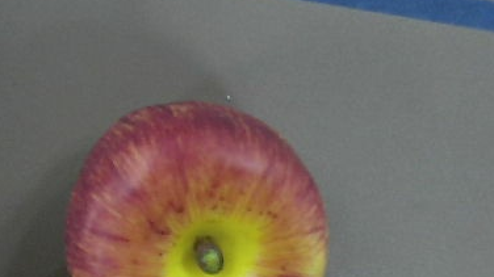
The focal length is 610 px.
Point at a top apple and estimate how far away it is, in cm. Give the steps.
Position in the image: (197, 227)
Edges: (66, 234), (326, 228)
Span in the image = sqrt((326 - 66)^2 + (234 - 228)^2) = 260 px
Real span: about 6.3 cm
Depth = focal length * real span / span in the image = 610 * 6.3 / 260 = 14.8 cm
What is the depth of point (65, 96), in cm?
19.3
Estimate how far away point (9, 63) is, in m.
0.191
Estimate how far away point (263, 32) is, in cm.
19.4
